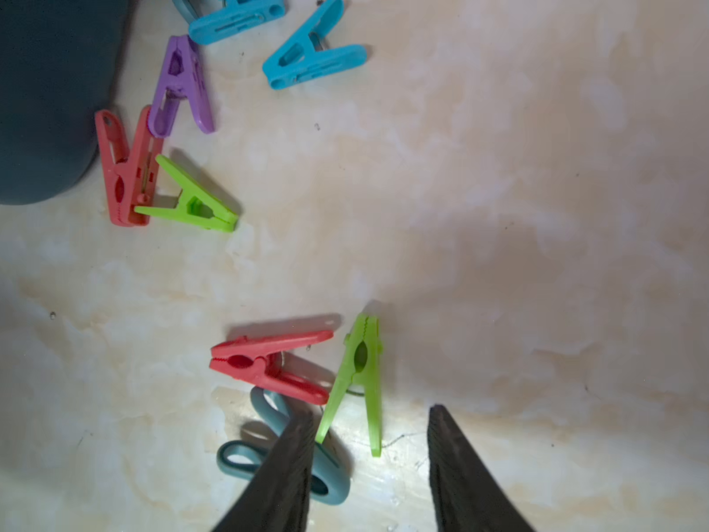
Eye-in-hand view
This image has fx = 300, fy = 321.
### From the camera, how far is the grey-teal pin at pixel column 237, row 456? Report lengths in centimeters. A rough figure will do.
Approximately 15cm.

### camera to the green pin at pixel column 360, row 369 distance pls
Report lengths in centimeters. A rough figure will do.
Approximately 13cm.

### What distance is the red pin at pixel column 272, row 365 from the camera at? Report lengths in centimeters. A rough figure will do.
Approximately 14cm.

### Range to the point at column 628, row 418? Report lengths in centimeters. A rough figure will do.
Approximately 12cm.

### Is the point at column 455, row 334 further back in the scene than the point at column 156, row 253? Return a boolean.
False

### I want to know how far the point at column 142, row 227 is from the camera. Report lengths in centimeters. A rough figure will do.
Approximately 16cm.

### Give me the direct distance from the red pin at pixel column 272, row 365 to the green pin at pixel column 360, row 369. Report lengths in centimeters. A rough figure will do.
Approximately 4cm.

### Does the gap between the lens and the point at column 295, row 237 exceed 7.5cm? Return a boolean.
True

